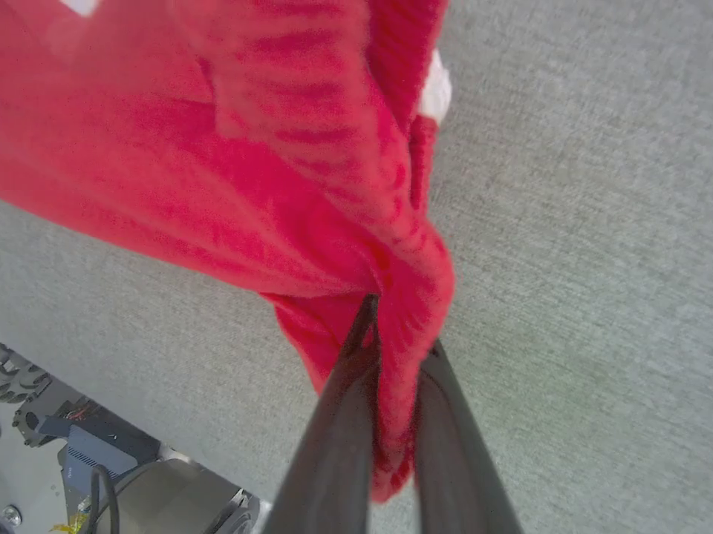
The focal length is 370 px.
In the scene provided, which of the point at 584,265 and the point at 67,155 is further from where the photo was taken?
the point at 67,155

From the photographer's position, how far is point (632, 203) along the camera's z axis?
0.091 m

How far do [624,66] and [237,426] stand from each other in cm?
17.0

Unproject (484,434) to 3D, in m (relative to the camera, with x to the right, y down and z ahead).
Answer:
(0.041, 0.054, 0.115)

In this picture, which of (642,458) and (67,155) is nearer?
(642,458)

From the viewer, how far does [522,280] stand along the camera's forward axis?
103 mm

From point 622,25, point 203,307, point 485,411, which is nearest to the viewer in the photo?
point 622,25

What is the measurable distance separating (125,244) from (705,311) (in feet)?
0.591

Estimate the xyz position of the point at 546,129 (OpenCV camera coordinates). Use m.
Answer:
(0.050, -0.037, 0.094)

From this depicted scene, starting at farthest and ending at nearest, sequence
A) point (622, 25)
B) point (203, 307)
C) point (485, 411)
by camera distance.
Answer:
point (203, 307)
point (485, 411)
point (622, 25)

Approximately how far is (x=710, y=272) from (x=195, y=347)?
16.4 centimetres

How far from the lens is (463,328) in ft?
0.361

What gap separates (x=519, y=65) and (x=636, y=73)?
0.029m

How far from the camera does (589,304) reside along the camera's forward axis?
0.323 feet

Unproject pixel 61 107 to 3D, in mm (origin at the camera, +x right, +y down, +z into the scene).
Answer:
(-101, -55, 128)

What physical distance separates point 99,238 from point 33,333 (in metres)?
0.080

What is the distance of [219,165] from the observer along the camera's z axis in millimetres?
112

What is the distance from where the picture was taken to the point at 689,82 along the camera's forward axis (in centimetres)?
8.4

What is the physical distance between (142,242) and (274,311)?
0.051m

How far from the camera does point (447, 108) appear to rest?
3.97 inches

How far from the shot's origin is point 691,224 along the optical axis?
0.088m

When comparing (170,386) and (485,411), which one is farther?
(170,386)

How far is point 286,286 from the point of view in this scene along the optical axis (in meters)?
0.114
